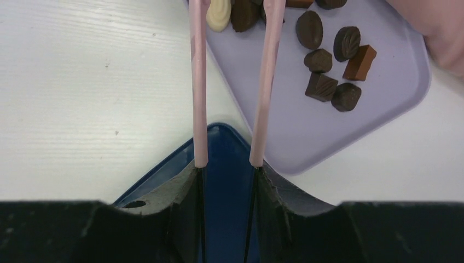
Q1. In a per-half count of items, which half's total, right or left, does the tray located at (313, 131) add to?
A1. right

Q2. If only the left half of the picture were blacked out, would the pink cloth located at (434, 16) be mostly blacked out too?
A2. no

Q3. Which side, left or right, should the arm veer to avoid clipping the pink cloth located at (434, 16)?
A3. left

